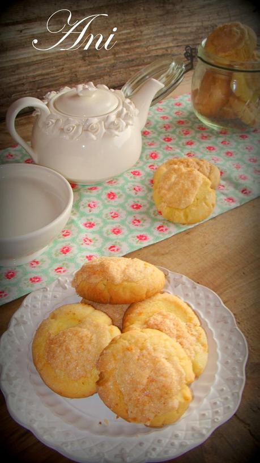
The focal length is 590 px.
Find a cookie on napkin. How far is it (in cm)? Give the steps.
Position in the image: (183, 194)
Edges: (154, 174), (210, 213)
Span in pixels = sqrt((210 - 154)**2 + (213 - 174)**2) = 68 px
True span ~ 8.2 cm
Depth = focal length * true span / span in pixels = 590 * 8.2 / 68 = 71.1 cm
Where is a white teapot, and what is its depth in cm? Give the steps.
Position in the image: (86, 129)
Edges: (15, 139), (145, 120)
Span in pixels = sqrt((145 - 15)**2 + (139 - 120)**2) = 131 px
True span ~ 16.3 cm
Depth = focal length * true span / span in pixels = 590 * 16.3 / 131 = 73.4 cm
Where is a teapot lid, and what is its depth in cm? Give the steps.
Position in the image: (86, 101)
Edges: (53, 103), (117, 99)
Span in pixels = sqrt((117 - 53)**2 + (103 - 99)**2) = 64 px
True span ~ 7.9 cm
Depth = focal length * true span / span in pixels = 590 * 7.9 / 64 = 72.8 cm
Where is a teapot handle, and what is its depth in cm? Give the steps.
Position in the image: (13, 115)
Edges: (25, 96), (33, 160)
Span in pixels = sqrt((33 - 25)**2 + (160 - 96)**2) = 64 px
True span ~ 7.8 cm
Depth = focal length * true span / span in pixels = 590 * 7.8 / 64 = 71.9 cm
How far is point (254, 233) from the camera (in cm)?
70.7
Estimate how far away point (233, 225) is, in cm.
72.0
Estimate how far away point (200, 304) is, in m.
0.60
